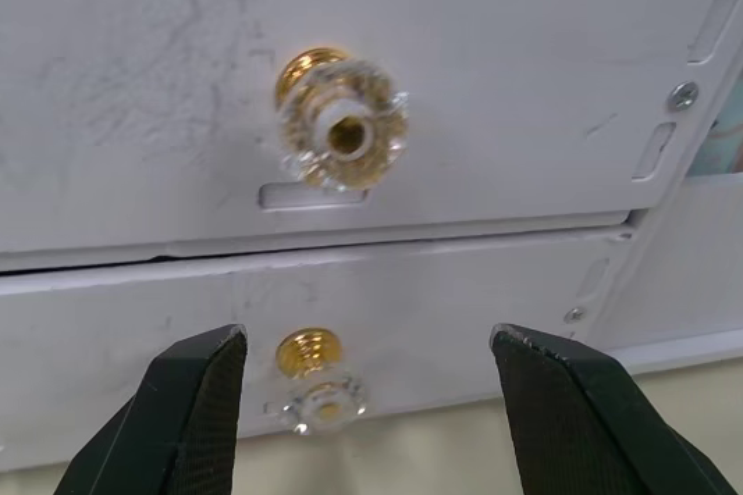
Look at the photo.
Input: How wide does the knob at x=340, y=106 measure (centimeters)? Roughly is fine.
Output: 2 cm.
